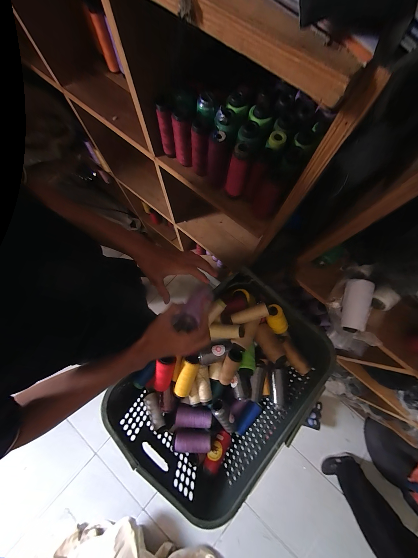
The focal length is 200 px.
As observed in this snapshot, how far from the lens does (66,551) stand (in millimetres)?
991

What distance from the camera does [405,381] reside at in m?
0.609

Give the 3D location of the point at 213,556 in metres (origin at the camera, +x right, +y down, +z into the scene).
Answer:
(0.023, 1.430, 1.037)

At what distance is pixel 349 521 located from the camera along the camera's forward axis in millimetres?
1062

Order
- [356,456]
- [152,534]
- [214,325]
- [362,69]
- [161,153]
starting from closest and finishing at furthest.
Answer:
[362,69]
[161,153]
[214,325]
[152,534]
[356,456]

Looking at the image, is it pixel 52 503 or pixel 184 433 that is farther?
pixel 52 503

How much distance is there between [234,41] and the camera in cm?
19.6

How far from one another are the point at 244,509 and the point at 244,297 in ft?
4.349

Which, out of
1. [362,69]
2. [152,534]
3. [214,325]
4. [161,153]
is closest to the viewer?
[362,69]

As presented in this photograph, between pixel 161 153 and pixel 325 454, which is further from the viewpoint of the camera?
pixel 325 454

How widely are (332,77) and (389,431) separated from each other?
156.0cm

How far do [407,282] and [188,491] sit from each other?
675mm

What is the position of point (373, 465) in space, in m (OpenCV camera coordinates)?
(0.924, 1.044, 1.126)

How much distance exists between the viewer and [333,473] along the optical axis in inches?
44.69

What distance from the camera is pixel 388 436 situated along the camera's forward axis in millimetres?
1048

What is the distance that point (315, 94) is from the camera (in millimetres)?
187

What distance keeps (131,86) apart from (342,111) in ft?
1.107

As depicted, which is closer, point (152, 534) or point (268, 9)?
point (268, 9)

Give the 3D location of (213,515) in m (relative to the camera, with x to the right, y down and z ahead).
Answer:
(0.010, 0.547, 0.465)

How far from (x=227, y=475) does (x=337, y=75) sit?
0.814 m

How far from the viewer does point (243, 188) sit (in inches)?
16.51

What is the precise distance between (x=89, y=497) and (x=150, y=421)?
103.7 cm

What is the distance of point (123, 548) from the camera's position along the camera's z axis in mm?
920
